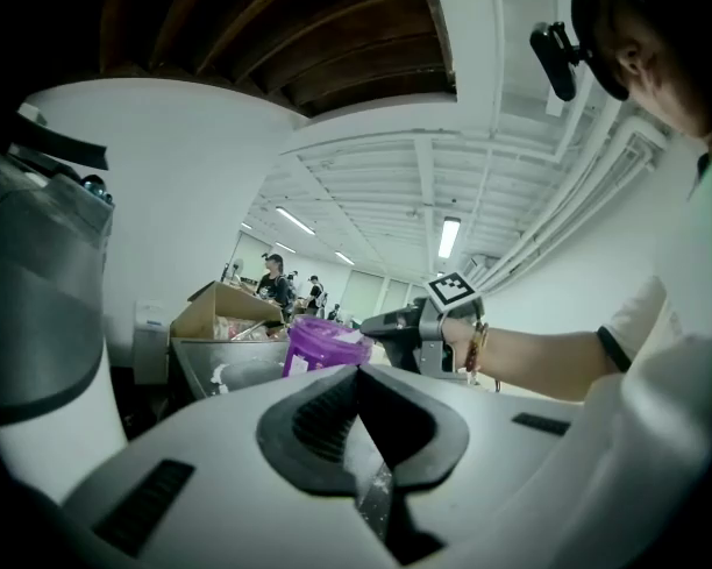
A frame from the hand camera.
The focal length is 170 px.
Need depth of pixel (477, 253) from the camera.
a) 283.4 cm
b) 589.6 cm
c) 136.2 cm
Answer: a)
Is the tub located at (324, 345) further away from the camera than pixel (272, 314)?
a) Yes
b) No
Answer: b)
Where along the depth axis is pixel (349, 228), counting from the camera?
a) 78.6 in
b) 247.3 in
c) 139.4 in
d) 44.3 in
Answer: c)
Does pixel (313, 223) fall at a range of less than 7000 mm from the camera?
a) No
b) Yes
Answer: b)
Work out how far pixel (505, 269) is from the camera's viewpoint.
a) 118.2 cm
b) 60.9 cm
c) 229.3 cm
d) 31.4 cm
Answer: c)
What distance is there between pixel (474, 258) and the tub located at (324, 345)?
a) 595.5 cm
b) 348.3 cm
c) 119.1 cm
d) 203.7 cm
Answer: b)
